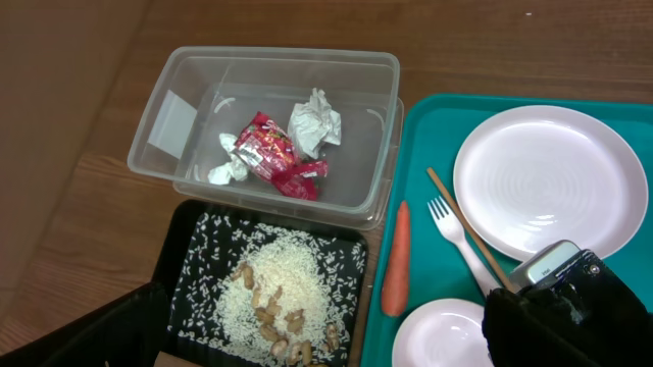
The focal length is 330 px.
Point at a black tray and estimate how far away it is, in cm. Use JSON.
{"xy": [182, 347], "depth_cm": 42.5}
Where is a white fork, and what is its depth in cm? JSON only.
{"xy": [445, 219], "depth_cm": 38.7}
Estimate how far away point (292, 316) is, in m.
0.39
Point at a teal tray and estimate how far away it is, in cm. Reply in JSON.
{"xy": [445, 116], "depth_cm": 43.0}
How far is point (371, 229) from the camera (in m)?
0.41
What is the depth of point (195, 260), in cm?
45.7
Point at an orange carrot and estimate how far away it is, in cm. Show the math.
Location: (395, 290)
Endpoints: (394, 316), (399, 208)
Size in pixels = sqrt((399 - 394)^2 + (316 - 208)^2) = 108 px
Actual size: about 12.1 cm
Depth = focal length * actual size / size in pixels = 330 * 12.1 / 108 = 37.0 cm
